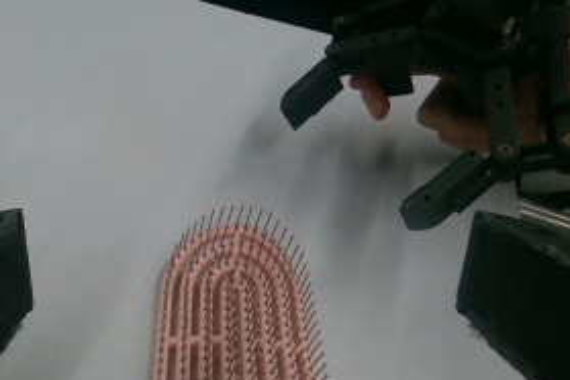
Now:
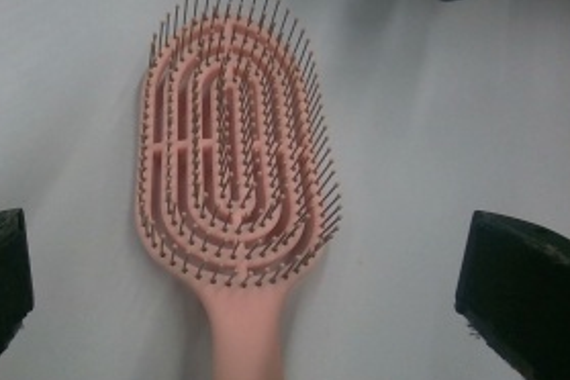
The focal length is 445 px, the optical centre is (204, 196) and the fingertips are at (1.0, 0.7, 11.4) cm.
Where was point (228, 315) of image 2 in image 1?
out of view
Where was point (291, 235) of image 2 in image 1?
out of view
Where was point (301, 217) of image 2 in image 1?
out of view
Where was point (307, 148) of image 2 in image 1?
[304, 347]
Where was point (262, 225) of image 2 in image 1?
out of view
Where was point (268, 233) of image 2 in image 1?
out of view
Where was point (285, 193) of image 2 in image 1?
out of view
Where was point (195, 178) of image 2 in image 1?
[205, 374]
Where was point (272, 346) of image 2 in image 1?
out of view
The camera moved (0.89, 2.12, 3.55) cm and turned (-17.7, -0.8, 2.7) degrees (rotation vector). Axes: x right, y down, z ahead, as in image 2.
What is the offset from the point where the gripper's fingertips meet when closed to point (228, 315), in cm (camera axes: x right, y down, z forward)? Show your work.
Same point in image 1: out of view, so can't triangulate
Estimated depth ≈ 13.6 cm
Right of the camera = (x − centre x) × depth ÷ focal length = (228 − 204) × 13.6 ÷ 445 = 0.7 cm
Down from the camera = (y − centre y) × depth ÷ focal length = (315 − 196) × 13.6 ÷ 445 = 3.6 cm
Offset = (right, down, depth) − fingertips = (0.7, 3.6, 13.6) − (1.0, 0.7, 11.4) = (-0.3, 2.9, 2.2) cm
Would the fingertips close on that exact spot? no
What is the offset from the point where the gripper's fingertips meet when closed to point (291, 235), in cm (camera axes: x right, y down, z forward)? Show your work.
Same point in image 1: out of view, so can't triangulate
Estimated depth ≈ 15.4 cm
Right of the camera = (x − centre x) × depth ÷ focal length = (291 − 204) × 15.4 ÷ 445 = 3.0 cm
Down from the camera = (y − centre y) × depth ÷ focal length = (235 − 196) × 15.4 ÷ 445 = 1.3 cm
Offset = (right, down, depth) − fingertips = (3.0, 1.3, 15.4) − (1.0, 0.7, 11.4) = (2.0, 0.6, 4.0) cm
Would the fingertips close on that exact spot? no
